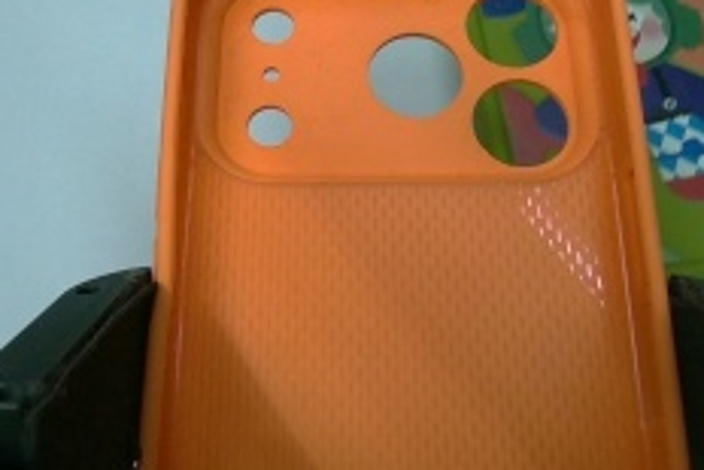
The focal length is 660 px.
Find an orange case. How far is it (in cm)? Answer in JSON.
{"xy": [417, 459], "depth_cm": 8.6}
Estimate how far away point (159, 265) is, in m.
0.087
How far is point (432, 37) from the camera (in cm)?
10.4
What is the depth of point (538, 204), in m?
0.096
